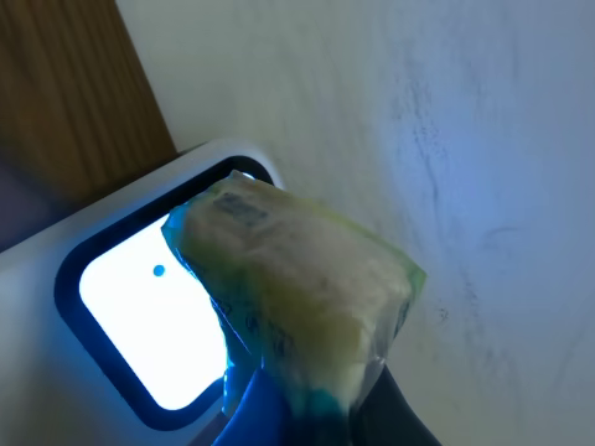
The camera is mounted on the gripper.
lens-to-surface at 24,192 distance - 0.167m
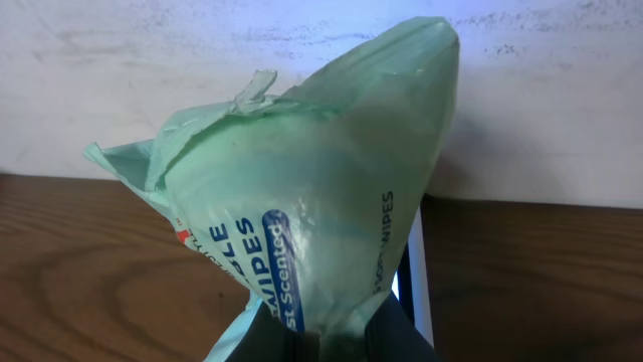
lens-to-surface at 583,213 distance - 0.228m
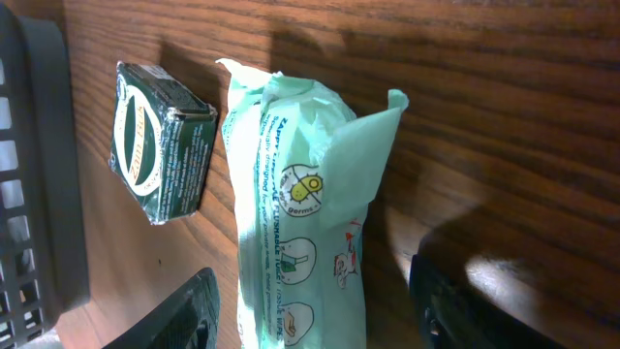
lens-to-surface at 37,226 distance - 0.296m
